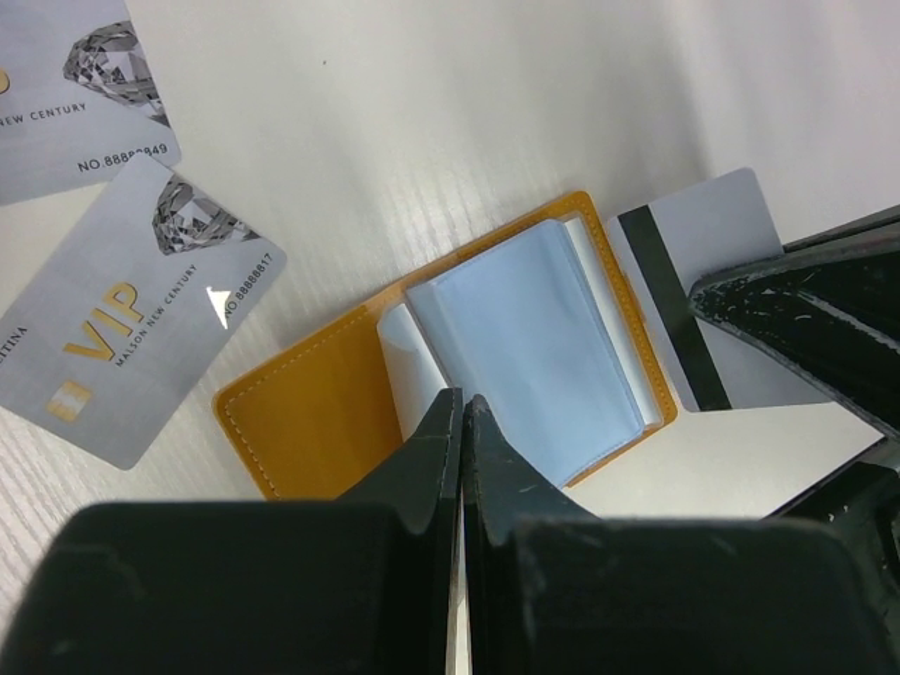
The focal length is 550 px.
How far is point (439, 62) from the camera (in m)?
0.191
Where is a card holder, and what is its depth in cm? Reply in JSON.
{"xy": [311, 422], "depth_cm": 18.9}
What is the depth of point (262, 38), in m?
0.172
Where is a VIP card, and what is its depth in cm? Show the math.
Position in the image: (158, 274)
Edges: (42, 425), (212, 201)
Size in the image = sqrt((212 - 42)**2 + (425 - 201)**2) = 281 px
Actual size ~ 8.5 cm
Distance from the camera = focal length * actual size / size in the image = 550 * 8.5 / 281 = 16.6 cm
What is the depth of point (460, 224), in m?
0.199
